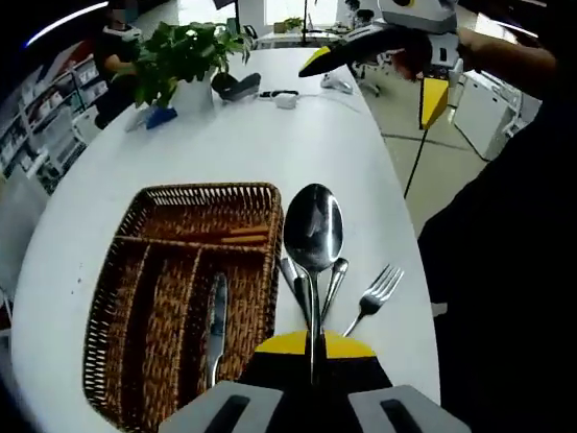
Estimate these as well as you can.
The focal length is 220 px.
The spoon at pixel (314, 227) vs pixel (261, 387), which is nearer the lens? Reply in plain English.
Of the spoon at pixel (314, 227) and pixel (261, 387), the shallower in depth is pixel (261, 387).
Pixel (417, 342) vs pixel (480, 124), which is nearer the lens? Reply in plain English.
Of pixel (417, 342) and pixel (480, 124), the shallower in depth is pixel (417, 342).
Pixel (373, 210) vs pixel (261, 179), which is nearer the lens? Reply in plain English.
Of pixel (373, 210) and pixel (261, 179), the shallower in depth is pixel (373, 210).
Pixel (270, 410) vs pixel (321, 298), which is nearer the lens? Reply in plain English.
Of pixel (270, 410) and pixel (321, 298), the shallower in depth is pixel (270, 410).
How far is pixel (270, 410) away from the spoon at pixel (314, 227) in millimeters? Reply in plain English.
The 3D distance between pixel (270, 410) and the spoon at pixel (314, 227) comes to 108 millimeters.
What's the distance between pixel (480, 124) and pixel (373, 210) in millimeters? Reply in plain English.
The 3D distance between pixel (480, 124) and pixel (373, 210) comes to 2291 millimeters.
